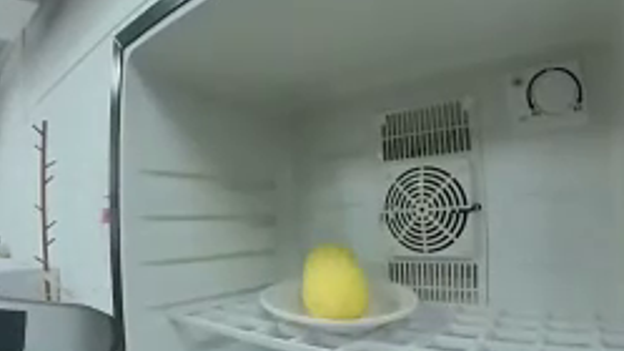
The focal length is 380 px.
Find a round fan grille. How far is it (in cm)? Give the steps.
Location: (424, 209)
Edge pixels: (397, 179), (457, 239)
Span in pixels = sqrt((457 - 397)^2 + (239 - 179)^2) = 85 px
Physical span: about 7.8 cm
Depth = focal length * physical span / span in pixels = 380 * 7.8 / 85 = 34.9 cm
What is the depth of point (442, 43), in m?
0.280
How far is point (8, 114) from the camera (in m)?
3.356
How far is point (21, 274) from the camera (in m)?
2.063
